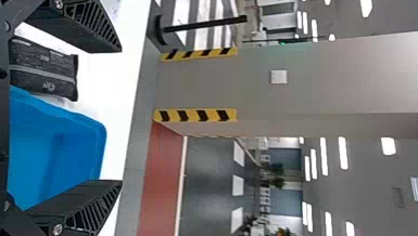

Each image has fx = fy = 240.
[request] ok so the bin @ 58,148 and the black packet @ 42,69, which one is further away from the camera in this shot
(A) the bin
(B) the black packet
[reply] A
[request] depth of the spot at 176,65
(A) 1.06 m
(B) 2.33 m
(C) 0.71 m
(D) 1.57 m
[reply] B
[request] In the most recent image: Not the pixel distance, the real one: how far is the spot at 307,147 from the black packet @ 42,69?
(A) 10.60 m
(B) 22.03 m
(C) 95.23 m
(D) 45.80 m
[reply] A
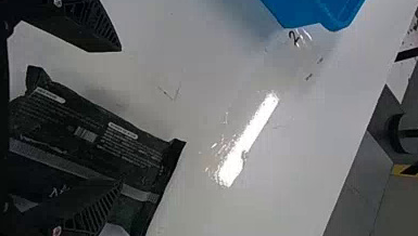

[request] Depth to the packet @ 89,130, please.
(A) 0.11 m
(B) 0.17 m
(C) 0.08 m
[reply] B
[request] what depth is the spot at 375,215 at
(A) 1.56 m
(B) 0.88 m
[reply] A
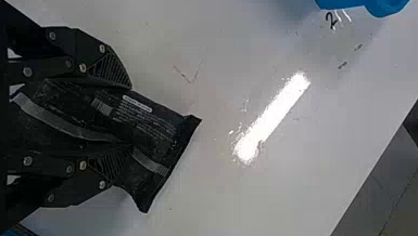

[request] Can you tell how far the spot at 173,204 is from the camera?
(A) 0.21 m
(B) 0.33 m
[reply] A
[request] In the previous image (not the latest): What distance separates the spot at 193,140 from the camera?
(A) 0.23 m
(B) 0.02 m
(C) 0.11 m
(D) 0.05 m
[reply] A
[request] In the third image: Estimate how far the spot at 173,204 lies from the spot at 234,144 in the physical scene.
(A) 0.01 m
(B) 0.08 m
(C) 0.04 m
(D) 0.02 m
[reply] B
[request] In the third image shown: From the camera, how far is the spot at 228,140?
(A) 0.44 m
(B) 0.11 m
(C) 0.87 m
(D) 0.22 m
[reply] D
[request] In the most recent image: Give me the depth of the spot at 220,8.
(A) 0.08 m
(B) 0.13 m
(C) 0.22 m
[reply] C
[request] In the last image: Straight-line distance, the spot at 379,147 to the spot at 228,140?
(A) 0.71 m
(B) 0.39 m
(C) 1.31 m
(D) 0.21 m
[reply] D
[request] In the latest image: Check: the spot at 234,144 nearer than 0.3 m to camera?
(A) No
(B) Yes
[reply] B
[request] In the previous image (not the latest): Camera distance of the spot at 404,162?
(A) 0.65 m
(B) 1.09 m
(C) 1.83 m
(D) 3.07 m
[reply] C
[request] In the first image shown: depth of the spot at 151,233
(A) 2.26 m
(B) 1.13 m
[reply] A
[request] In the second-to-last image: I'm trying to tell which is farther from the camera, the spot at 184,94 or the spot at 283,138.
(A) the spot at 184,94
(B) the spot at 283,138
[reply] B
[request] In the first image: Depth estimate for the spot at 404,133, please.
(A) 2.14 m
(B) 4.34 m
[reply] A
